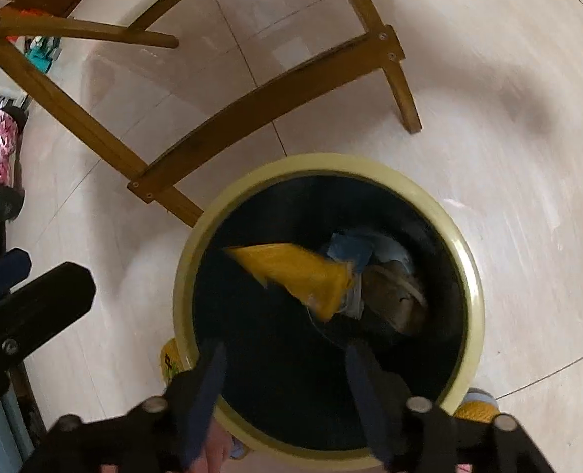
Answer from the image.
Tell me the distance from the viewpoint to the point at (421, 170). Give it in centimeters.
about 40.4 centimeters

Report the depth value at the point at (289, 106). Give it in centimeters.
about 34.0 centimeters

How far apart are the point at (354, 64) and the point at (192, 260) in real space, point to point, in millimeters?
about 270 millimeters

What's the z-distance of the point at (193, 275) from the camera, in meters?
about 0.245 meters

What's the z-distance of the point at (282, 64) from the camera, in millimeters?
about 509 millimeters

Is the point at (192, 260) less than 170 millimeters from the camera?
no

